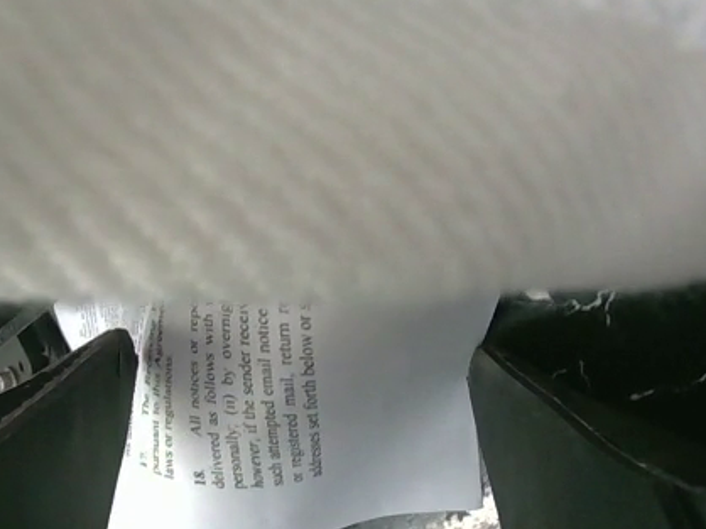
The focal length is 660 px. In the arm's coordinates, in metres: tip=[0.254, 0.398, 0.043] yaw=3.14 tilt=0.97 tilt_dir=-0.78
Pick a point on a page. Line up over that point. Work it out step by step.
Page: at (291, 425)
Where the gripper would land: (296, 358)
Offset right in the image ≈ -0.002 m
Offset up in the image ≈ -0.017 m
Image right, in the arm's axes = (cos(yaw), sin(yaw)) = (cos(3.14), sin(3.14)) = (-1.000, 0.002)
Image up, in the arm's axes = (-sin(yaw), cos(yaw)) = (-0.002, -1.000)
Move = offset right × image right + offset up × image up = -0.002 × (-1.000, 0.002) + (-0.017) × (-0.002, -1.000) = (0.002, 0.017) m
Goal = tip + move = (0.254, 0.398) + (0.002, 0.017) = (0.256, 0.415) m
Length of the move = √(0.002² + 0.017²) = 0.017 m
Already lined up (within 0.02 m)? 0.017 < 0.02, so yes
